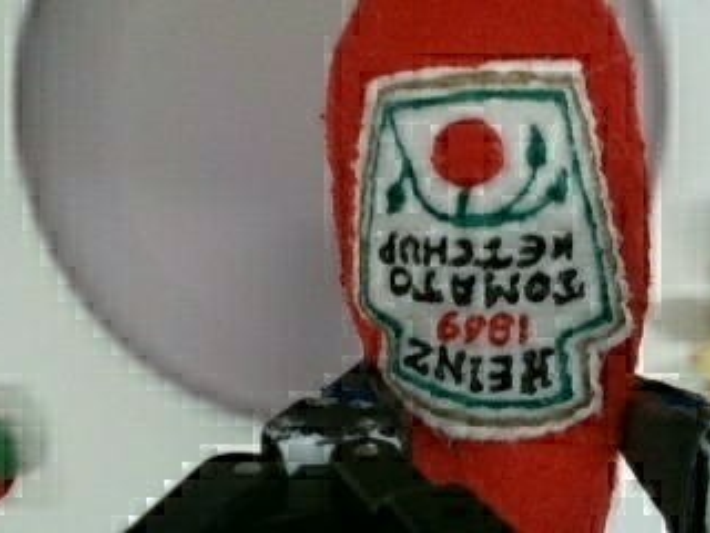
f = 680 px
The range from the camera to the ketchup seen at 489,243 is 5.2 in.
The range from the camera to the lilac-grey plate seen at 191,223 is 10.0 in.
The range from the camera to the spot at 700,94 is 10.0 in.
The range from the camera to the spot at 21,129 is 10.0 in.
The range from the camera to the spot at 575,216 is 5.2 in.
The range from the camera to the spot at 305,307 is 10.0 in.
